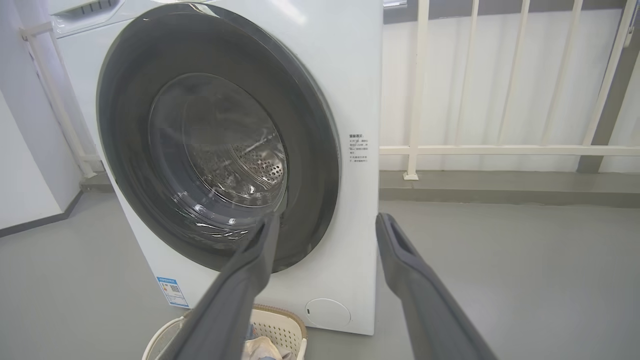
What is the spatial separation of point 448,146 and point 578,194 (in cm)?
52.7

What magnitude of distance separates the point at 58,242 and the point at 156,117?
109.6cm

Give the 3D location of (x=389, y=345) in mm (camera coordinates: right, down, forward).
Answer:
(156, 363, 529)

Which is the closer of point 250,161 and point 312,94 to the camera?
point 312,94

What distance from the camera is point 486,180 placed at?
1093 mm

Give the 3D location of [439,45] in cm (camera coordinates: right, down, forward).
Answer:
(49.5, -53.8, 98.4)

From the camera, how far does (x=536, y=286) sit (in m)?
0.628

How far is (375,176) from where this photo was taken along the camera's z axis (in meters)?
0.382

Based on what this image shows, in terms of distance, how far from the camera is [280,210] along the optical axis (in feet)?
1.447

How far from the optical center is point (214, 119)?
0.436 metres

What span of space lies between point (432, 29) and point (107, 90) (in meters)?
1.084

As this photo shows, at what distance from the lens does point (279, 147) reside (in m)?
0.424

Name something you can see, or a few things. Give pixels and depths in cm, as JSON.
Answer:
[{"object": "white railing", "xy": [499, 148], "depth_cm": 103.5}, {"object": "door", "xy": [320, 164], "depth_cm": 34.8}]

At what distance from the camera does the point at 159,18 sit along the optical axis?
32.8 cm

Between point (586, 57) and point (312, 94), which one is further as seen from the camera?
point (586, 57)

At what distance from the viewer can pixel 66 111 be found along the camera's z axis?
1373 mm

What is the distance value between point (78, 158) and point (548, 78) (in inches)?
97.13

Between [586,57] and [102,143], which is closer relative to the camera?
[102,143]
